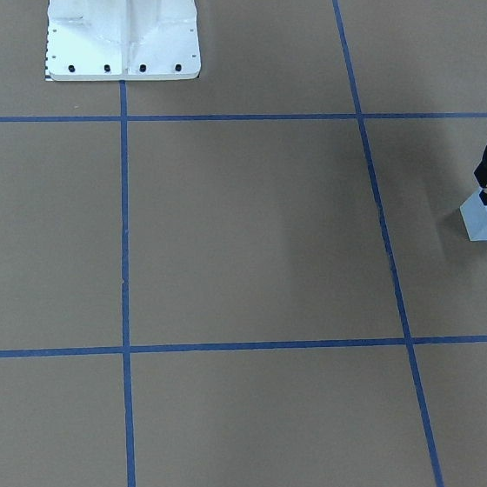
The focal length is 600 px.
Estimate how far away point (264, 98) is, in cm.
102.5
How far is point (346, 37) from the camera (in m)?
1.096
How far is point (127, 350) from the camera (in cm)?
83.5
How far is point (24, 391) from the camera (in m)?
0.806
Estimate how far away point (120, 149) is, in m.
0.973
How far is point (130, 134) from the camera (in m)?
0.986
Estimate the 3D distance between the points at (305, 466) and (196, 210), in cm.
40.4
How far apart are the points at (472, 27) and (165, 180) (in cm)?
67.2
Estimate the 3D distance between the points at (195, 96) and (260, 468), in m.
0.608
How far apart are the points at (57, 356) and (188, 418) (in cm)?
19.7
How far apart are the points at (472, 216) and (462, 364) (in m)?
0.230
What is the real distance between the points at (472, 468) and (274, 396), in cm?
27.2
